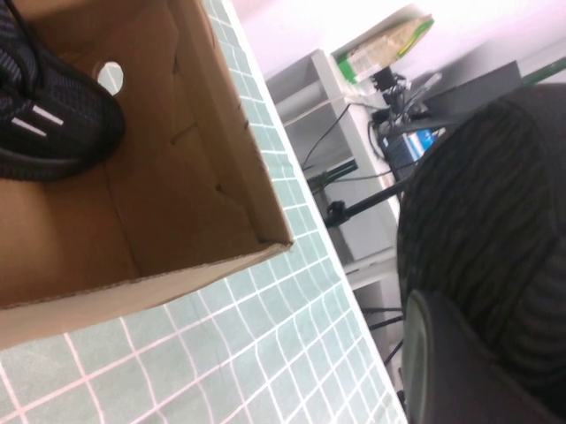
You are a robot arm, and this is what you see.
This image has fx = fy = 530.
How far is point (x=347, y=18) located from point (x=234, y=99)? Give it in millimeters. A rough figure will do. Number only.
836

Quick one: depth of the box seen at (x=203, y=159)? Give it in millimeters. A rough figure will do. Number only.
361

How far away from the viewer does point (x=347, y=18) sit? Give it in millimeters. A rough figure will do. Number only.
1112

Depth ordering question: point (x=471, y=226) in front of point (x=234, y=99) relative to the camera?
Yep.

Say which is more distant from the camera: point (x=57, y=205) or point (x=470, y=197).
point (x=57, y=205)

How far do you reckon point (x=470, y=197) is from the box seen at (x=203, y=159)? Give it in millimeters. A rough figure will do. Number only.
258

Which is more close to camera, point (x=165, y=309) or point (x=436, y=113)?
point (x=165, y=309)

